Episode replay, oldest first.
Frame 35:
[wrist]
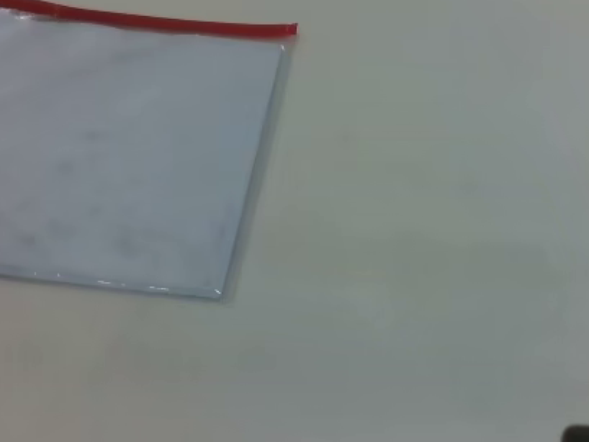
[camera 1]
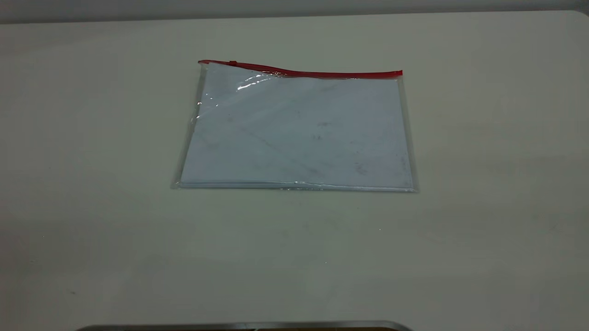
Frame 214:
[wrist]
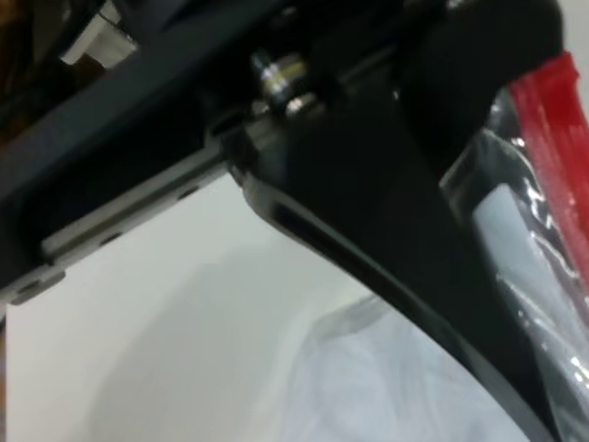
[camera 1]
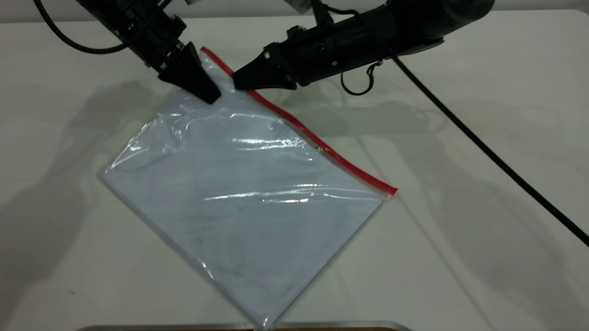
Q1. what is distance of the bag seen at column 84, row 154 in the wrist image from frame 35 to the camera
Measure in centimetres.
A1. The camera is 58.5 cm from the bag seen at column 84, row 154 in the wrist image from frame 35.

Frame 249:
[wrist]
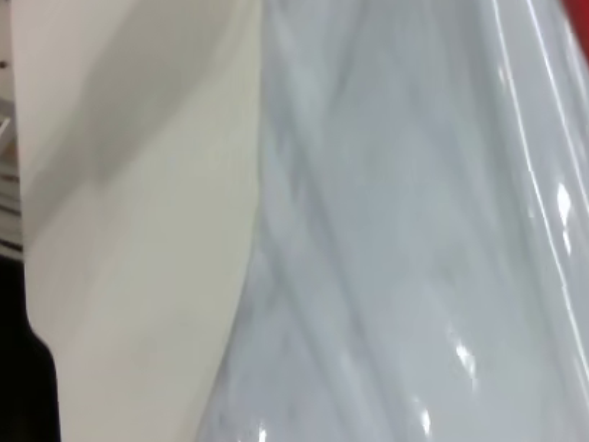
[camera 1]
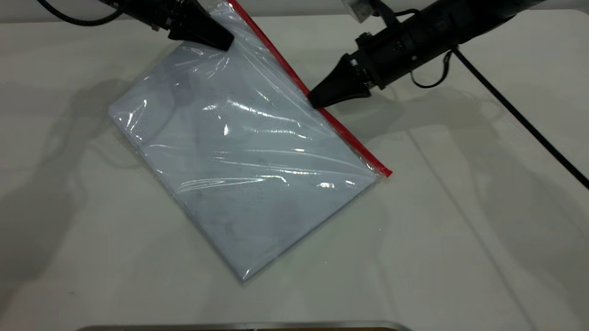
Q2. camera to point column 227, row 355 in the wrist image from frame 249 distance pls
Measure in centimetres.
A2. Looks like 32.2 cm.

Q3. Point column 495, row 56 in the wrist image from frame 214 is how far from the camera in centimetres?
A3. It's roughly 14.4 cm from the lens.

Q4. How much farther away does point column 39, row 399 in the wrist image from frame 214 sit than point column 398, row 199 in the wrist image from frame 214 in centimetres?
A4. 35.8 cm more distance.

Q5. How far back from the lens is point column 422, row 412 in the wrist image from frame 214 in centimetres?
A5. 27.0 cm from the camera.

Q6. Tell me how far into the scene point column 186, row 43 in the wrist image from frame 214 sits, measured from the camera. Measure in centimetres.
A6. The camera is 13.4 cm from point column 186, row 43 in the wrist image from frame 214.

